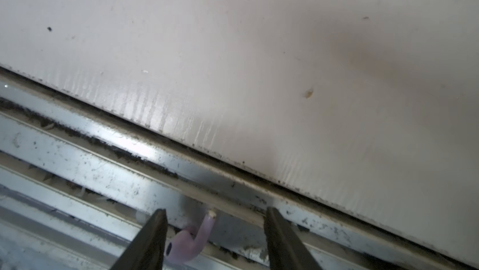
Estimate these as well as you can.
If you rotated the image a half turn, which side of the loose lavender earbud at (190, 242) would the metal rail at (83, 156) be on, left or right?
right
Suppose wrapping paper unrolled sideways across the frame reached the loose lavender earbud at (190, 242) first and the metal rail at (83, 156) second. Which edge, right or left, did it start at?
right
